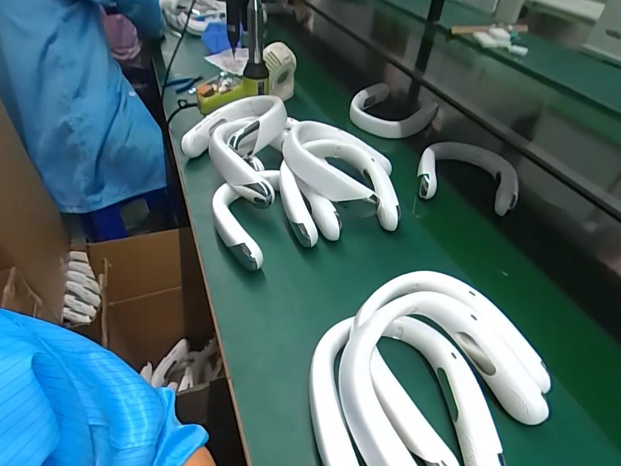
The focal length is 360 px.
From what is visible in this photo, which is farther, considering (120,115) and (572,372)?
(120,115)

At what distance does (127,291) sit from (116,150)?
449 millimetres

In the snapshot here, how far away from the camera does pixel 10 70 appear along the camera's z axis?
102.5 cm

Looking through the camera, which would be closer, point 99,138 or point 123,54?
point 99,138

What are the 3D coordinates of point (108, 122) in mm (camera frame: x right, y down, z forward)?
(-611, -334, 1101)

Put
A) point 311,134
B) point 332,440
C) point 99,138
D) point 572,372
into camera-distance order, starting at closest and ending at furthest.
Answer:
point 332,440, point 572,372, point 311,134, point 99,138

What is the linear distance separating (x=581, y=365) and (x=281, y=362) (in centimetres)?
41.3

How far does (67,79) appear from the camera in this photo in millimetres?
1014

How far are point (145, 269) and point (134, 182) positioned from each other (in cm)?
33.7

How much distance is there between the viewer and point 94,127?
42.55 inches

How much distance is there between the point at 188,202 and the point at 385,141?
51.3 cm

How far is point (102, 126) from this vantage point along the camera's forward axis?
109.5cm

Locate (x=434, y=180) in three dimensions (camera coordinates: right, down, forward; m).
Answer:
(0.252, -0.107, 0.738)

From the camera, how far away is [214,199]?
61.5cm

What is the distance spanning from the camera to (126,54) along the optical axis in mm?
2012

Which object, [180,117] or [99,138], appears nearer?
[180,117]

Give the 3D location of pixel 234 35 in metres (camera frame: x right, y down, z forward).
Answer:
(-0.198, -0.513, 0.947)

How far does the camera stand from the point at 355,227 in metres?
0.653

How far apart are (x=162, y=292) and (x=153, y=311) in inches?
3.10

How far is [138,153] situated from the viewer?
1118mm

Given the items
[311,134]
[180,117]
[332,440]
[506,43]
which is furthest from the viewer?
[506,43]

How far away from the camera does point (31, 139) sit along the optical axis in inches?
41.14

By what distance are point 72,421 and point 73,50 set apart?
1112 millimetres
